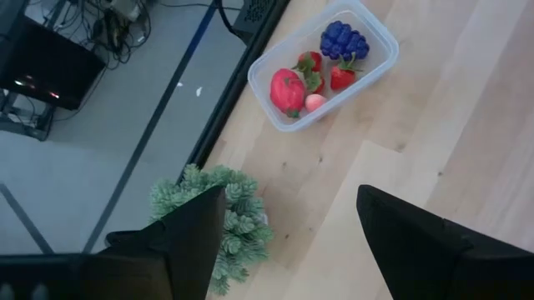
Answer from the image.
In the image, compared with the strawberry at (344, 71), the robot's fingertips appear lower.
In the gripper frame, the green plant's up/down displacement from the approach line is 12.5 cm down.
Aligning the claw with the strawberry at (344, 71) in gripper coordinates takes 8.4 cm to the right and 3.6 cm up.
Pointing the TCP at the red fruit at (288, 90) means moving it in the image up.
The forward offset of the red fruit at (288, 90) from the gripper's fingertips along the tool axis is 26.3 cm.
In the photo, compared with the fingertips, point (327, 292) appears lower.
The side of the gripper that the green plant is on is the left.
